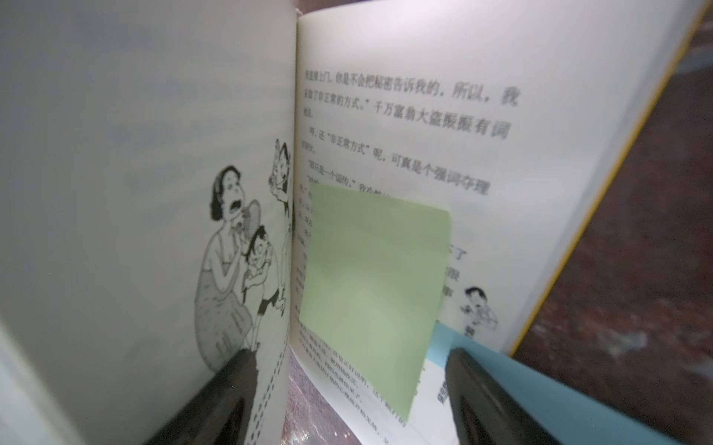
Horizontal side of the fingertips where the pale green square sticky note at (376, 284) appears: right
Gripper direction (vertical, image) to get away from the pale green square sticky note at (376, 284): down.
